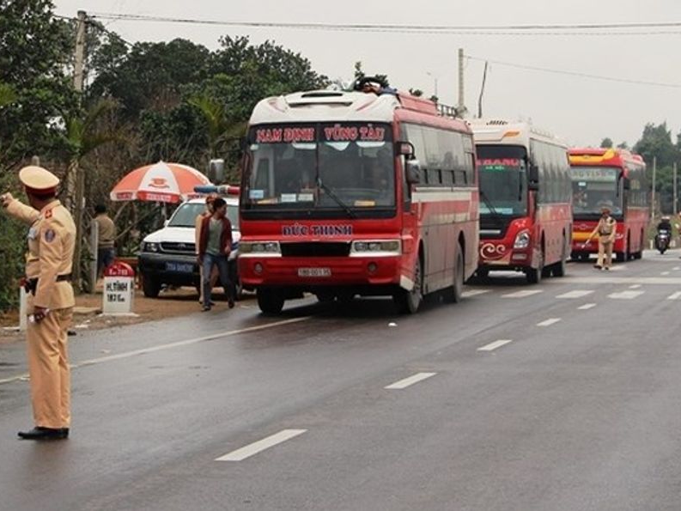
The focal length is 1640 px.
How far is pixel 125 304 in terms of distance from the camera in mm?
23955

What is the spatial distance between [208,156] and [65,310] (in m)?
36.3

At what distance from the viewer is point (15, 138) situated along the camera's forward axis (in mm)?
37207

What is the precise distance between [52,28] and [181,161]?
11696 millimetres

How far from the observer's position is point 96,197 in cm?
4188

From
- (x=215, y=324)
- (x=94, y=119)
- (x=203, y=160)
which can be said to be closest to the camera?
(x=215, y=324)

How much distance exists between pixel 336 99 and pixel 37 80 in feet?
52.4

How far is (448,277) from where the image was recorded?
2704 centimetres

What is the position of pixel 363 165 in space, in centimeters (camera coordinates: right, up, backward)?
(33, 127, -2320)

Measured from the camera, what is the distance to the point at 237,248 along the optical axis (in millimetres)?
27388

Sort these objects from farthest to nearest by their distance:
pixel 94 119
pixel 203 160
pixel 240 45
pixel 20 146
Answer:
pixel 240 45, pixel 203 160, pixel 20 146, pixel 94 119

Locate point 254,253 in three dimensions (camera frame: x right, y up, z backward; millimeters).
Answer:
(-1211, 24, -23192)

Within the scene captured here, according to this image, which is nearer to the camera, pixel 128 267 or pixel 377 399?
pixel 377 399

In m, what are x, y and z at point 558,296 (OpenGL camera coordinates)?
(3.92, -0.74, -29.46)

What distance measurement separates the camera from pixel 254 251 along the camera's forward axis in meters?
23.2

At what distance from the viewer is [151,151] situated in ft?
170

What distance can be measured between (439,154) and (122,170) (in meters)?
19.4

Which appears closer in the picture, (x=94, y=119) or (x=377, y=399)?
(x=377, y=399)

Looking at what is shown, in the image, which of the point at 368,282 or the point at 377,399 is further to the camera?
the point at 368,282

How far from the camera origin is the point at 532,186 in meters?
33.8

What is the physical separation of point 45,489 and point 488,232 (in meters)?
25.1

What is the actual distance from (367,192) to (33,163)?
251 inches

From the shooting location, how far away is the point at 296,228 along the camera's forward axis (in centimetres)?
2300
